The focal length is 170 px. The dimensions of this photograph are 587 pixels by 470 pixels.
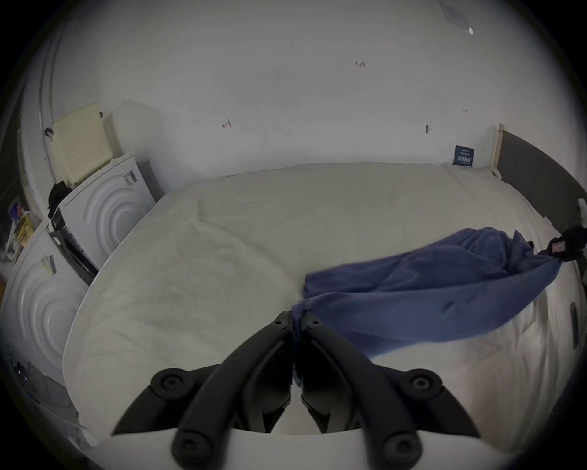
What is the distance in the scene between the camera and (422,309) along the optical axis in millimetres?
176

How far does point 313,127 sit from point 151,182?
1098 mm

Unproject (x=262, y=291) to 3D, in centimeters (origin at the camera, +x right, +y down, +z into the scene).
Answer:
(-5.2, 9.3, 27.7)

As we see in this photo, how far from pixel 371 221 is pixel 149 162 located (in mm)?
1301

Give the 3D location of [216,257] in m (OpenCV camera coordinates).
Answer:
(-0.167, 0.048, 0.352)

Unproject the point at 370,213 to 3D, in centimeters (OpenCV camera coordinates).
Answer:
(18.6, -5.3, 39.6)

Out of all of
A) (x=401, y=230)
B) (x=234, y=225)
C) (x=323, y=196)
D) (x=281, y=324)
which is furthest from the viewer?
(x=323, y=196)

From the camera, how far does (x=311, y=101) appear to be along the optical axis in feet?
1.991

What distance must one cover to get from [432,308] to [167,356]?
411mm

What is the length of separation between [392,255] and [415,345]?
0.169 m

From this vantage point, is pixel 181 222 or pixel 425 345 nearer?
pixel 425 345

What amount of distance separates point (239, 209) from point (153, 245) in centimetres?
30.4

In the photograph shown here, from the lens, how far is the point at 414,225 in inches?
13.43

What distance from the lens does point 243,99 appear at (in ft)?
2.009

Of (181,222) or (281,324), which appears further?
(181,222)

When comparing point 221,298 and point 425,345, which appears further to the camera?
point 221,298

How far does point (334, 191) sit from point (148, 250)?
1.983 ft

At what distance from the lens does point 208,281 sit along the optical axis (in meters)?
0.305

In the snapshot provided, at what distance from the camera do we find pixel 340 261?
30.1 cm

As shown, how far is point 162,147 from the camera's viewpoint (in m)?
0.760

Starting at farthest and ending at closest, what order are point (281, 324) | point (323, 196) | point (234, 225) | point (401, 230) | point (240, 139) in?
point (240, 139) → point (323, 196) → point (234, 225) → point (401, 230) → point (281, 324)

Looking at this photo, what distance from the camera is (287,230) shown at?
1.275ft

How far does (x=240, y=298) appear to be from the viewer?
272 millimetres
